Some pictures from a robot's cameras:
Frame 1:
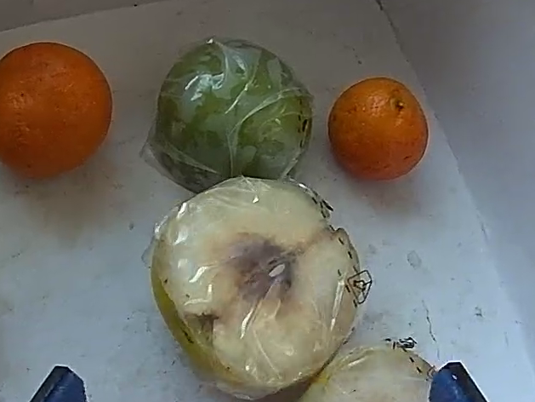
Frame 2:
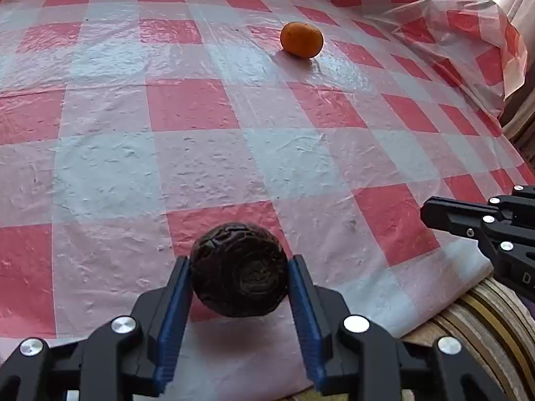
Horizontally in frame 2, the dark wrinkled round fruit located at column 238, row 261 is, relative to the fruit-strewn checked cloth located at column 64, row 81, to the right.
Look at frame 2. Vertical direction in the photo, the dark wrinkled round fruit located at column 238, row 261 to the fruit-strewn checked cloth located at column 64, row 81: up.
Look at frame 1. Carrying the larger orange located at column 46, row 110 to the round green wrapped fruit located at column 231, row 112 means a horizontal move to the right in the frame.
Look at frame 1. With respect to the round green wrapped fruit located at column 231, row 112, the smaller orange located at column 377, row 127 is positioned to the right in the frame.
